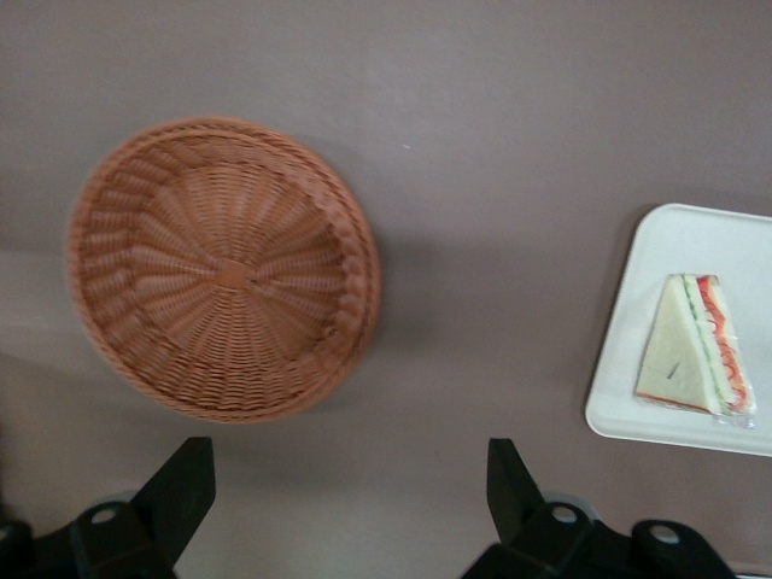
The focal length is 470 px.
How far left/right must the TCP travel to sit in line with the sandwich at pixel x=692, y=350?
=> Roughly 0.306 m right.
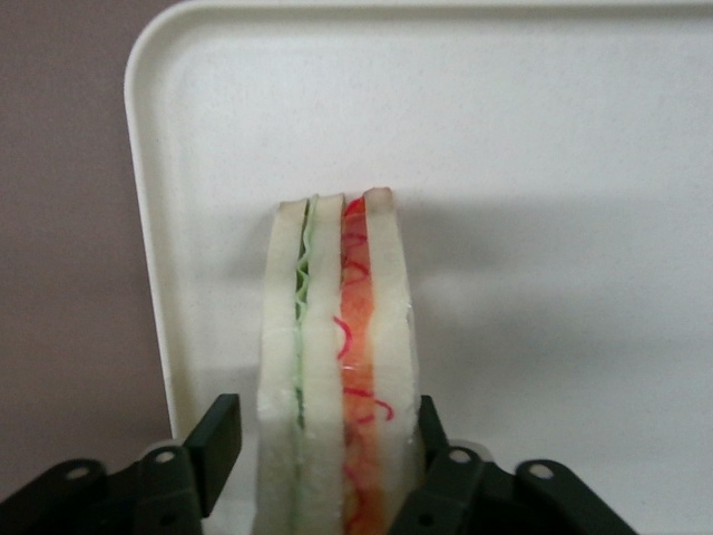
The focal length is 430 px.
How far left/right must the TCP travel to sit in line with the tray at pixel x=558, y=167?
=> Roughly 0.095 m right.
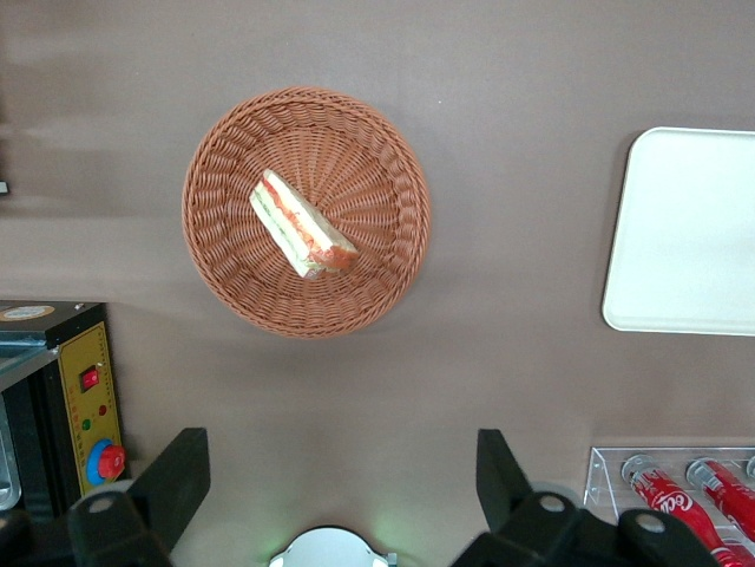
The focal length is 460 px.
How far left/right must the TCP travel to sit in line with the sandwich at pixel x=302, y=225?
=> Roughly 0.070 m left.
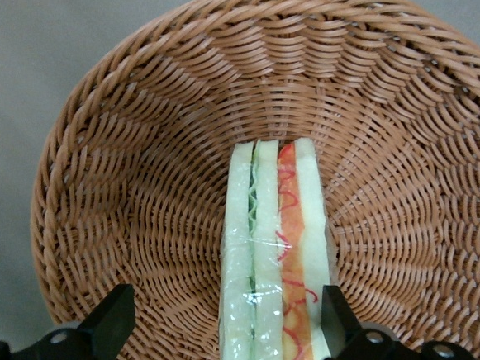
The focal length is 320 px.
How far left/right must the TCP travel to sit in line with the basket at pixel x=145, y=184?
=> Roughly 0.061 m left.
